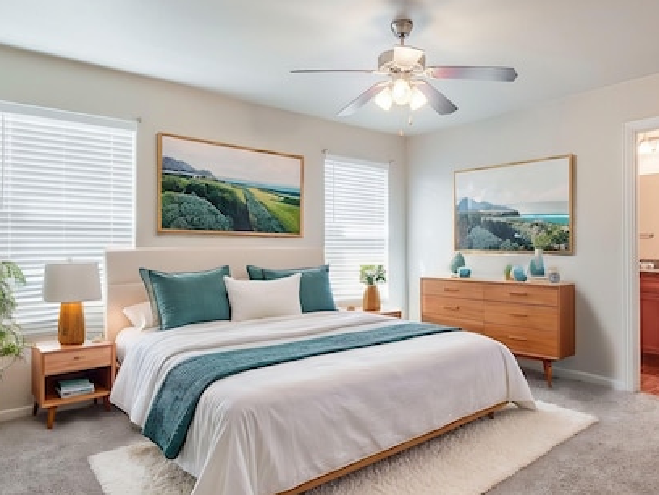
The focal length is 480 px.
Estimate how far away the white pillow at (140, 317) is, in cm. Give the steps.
Opposite edges: (124, 316), (153, 308)
True size ≈ 22.5 cm
Size in pixels = sqrt((153 - 124)^2 + (316 - 308)^2) = 30 px
Depth = focal length * true size / size in pixels = 480 * 22.5 / 30 = 360.0 cm
